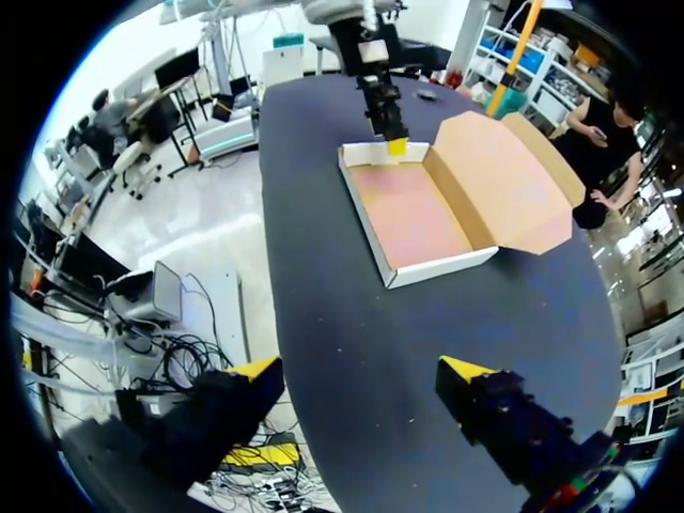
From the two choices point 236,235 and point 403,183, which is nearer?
point 403,183

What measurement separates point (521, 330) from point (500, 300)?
0.053 meters

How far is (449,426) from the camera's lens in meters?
0.183

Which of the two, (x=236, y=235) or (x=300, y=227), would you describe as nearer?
(x=300, y=227)

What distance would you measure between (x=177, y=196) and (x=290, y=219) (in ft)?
5.274

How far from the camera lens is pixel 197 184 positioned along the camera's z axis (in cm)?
121.6

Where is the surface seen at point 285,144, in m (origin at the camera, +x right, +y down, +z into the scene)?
(-0.123, -0.221, 0.321)

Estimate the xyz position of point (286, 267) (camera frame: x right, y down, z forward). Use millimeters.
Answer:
(-77, -8, 236)

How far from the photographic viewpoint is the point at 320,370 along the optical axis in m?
0.199

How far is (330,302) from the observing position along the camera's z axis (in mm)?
226

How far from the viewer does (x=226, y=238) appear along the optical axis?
3.480ft

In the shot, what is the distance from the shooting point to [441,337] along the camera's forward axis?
8.76 inches

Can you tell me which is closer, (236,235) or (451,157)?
(451,157)

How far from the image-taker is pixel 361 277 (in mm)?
241

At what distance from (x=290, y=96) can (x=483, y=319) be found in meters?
0.618

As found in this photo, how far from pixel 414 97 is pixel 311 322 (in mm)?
637

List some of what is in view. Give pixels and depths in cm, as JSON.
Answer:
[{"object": "box", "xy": [412, 214], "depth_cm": 28.1}]

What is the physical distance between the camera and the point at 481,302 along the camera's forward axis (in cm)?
24.2
